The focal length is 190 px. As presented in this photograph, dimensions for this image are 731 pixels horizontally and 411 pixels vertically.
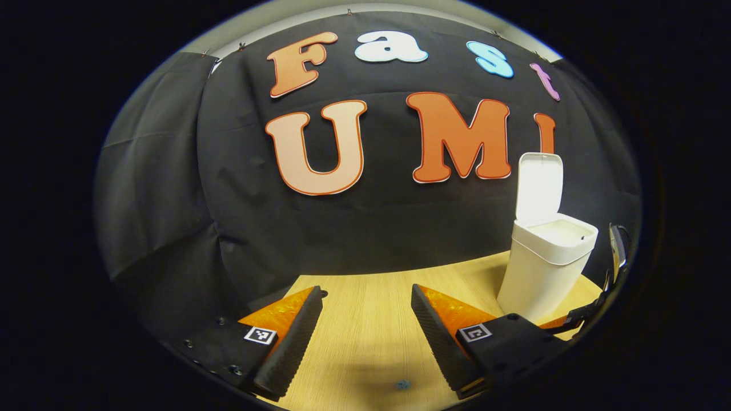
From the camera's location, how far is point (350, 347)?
321 millimetres

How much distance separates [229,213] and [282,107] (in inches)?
18.52

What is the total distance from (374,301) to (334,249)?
0.231 meters

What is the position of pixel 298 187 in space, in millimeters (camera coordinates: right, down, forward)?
(-203, -79, 531)

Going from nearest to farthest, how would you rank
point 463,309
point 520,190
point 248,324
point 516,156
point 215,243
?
point 248,324, point 463,309, point 520,190, point 516,156, point 215,243

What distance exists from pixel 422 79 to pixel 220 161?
74.9cm

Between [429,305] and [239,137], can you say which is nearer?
[429,305]

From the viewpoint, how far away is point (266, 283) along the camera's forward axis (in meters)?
0.655

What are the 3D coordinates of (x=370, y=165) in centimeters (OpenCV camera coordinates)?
(1.6, -14.1, 49.8)

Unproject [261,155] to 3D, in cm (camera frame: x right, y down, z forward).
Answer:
(-34.1, -20.6, 51.1)

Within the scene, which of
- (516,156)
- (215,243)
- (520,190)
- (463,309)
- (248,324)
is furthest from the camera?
(215,243)

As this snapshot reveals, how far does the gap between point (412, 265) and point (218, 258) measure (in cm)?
79.7

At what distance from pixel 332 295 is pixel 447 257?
16.48 inches

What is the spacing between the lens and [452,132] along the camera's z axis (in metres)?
0.441

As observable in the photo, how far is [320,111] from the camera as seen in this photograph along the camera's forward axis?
0.459 metres

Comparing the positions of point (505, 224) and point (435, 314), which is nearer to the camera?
point (435, 314)

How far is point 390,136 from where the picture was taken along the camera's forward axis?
467mm

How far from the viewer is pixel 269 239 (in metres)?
0.591

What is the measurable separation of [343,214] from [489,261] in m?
0.568

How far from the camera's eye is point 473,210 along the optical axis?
516 mm

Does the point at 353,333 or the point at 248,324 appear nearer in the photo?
the point at 248,324

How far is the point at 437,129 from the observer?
44.4cm

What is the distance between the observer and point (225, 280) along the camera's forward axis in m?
0.587
